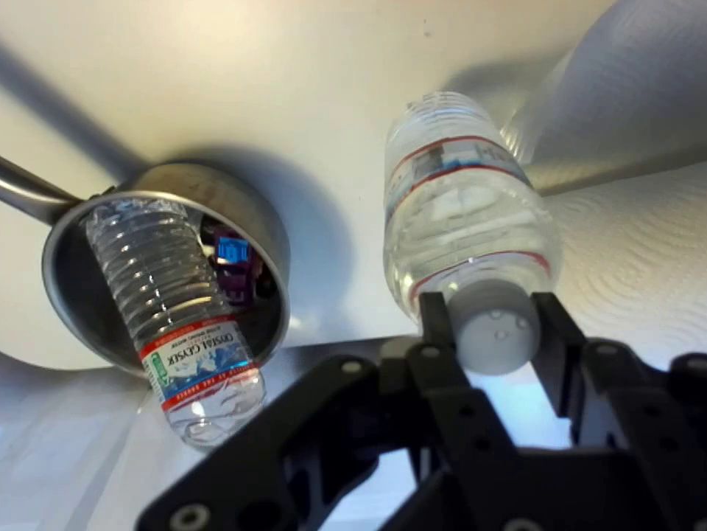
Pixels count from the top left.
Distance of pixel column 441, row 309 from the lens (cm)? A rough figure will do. Pixel column 441, row 309 sits about 15 centimetres away.
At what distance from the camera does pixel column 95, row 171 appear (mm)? It's roughly 401 millimetres from the lens.
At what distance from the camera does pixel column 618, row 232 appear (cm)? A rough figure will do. Roughly 31 centimetres from the viewpoint.
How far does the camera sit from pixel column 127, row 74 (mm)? The camera is 359 millimetres from pixel column 127, row 74.
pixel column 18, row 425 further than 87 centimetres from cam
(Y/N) N
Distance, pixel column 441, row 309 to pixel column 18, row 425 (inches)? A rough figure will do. Straight line: 19 inches.
